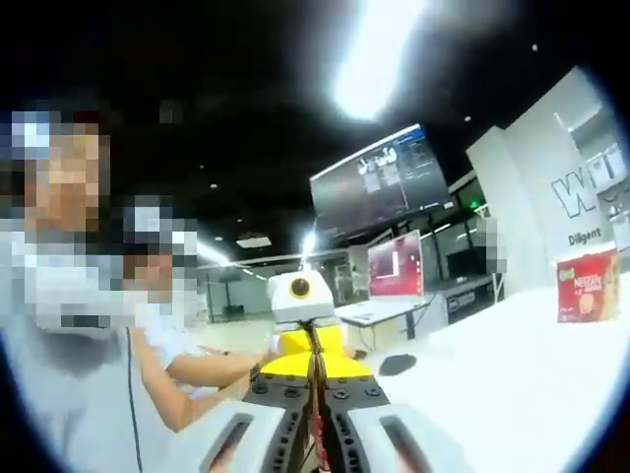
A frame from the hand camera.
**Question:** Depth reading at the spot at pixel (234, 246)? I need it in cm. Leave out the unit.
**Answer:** 499

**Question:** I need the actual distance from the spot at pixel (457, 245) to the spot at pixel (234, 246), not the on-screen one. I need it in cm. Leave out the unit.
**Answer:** 509

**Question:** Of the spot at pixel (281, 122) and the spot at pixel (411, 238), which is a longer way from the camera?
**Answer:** spot at pixel (281, 122)

